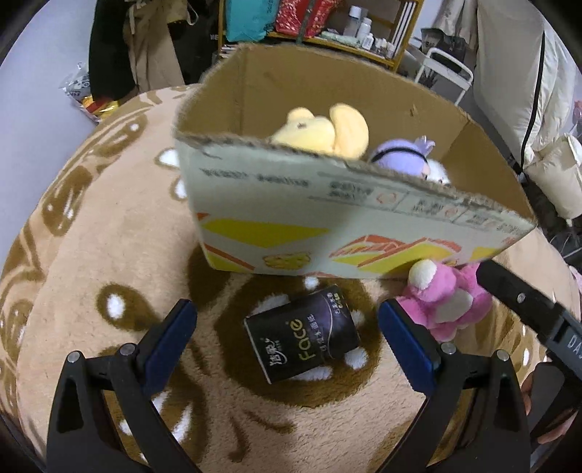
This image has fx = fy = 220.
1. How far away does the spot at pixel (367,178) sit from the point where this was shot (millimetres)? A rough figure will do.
69mm
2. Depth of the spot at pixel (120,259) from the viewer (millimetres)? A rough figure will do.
142mm
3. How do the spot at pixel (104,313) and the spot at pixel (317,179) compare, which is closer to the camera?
the spot at pixel (317,179)
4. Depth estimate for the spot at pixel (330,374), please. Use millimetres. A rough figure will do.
135mm
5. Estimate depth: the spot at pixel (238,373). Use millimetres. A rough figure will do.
127mm
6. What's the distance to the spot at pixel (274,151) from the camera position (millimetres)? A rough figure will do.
60mm
